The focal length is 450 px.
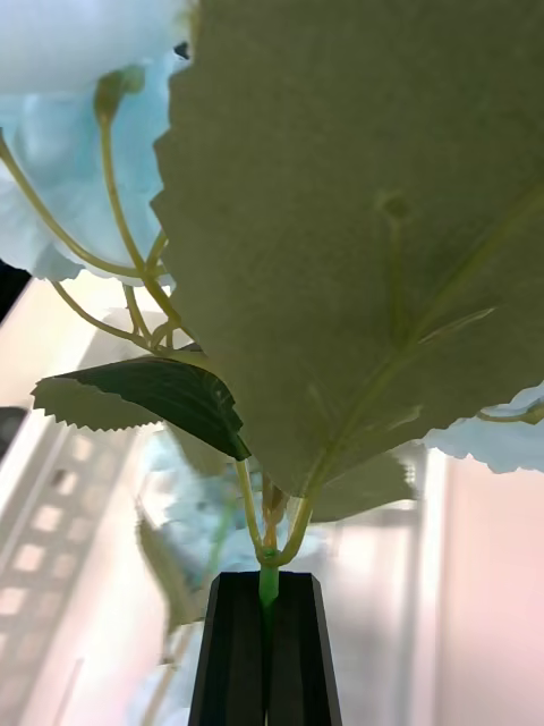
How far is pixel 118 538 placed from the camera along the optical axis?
1.145 feet

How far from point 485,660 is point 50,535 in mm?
306

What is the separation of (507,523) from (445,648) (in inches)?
3.98

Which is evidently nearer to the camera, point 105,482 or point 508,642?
point 508,642

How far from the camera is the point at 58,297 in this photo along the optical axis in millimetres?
496

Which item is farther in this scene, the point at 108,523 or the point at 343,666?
the point at 108,523

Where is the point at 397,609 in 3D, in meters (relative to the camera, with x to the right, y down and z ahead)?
(0.088, 0.170, 0.304)

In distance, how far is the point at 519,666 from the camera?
11.43 inches

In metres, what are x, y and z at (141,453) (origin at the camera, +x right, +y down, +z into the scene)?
(-0.111, 0.078, 0.383)

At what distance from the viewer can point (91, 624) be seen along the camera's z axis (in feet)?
1.048

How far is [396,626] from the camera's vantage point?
0.983 feet

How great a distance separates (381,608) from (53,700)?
9.09 inches

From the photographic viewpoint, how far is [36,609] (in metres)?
0.297

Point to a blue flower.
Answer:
(92, 126)

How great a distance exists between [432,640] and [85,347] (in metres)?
0.306

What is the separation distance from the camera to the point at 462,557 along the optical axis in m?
0.327

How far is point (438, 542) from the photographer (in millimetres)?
300
